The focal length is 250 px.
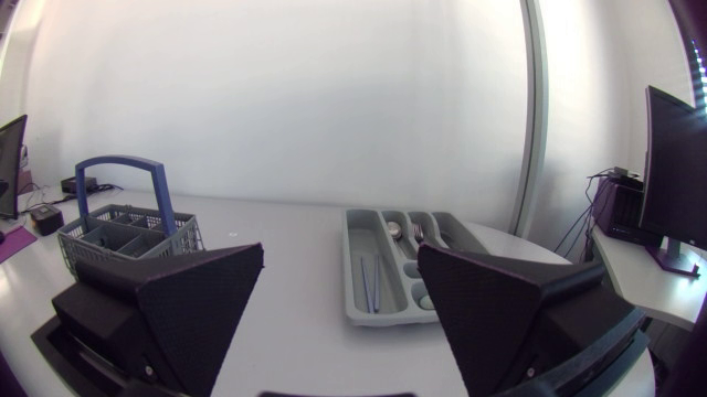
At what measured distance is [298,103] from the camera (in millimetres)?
750

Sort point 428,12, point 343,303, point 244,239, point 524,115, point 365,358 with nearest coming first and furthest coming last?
point 365,358 → point 343,303 → point 244,239 → point 428,12 → point 524,115

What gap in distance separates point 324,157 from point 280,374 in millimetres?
652

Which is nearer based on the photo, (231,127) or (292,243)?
(292,243)

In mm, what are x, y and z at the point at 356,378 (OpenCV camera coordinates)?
(14, 205, 209)

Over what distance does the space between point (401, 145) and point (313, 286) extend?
55.4 cm

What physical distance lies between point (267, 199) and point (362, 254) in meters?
0.44

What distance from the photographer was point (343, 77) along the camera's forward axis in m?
0.73

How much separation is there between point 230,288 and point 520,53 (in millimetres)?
1130

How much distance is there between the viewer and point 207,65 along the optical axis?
706mm

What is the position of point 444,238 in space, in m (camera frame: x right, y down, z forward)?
(0.246, 0.129, 0.569)

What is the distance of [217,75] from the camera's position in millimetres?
716

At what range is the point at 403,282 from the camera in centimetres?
33.5

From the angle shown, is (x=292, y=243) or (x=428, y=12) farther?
(x=428, y=12)

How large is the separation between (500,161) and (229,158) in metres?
0.97

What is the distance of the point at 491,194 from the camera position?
0.83 meters

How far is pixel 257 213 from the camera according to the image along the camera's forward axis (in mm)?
692

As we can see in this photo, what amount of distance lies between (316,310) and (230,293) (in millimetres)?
288

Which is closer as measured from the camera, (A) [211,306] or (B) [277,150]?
(A) [211,306]

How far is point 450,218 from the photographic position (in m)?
0.59

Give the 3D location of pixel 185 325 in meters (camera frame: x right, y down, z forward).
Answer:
(-0.041, 0.036, 0.048)

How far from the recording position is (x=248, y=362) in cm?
21.5

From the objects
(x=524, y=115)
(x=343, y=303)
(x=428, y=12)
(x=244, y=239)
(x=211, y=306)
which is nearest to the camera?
(x=211, y=306)
